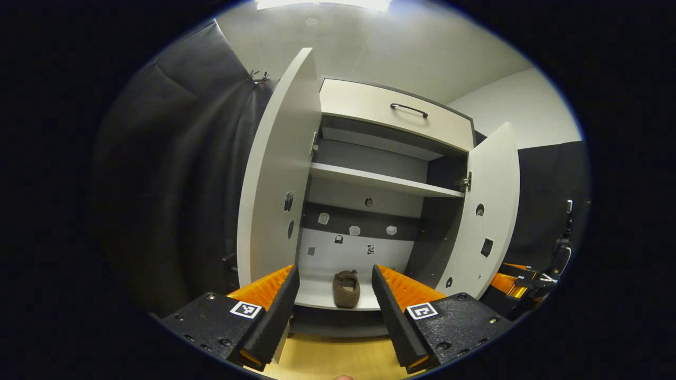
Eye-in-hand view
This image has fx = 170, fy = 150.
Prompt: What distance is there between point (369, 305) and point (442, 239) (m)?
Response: Around 0.370m.

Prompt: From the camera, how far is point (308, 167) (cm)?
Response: Around 39.7cm.

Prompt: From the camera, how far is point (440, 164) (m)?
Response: Around 0.590m.

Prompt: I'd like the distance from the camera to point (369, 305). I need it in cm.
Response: Around 45.0cm.

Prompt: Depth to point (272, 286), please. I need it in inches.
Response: Around 3.9in.

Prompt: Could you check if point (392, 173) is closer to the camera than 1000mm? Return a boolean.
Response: True

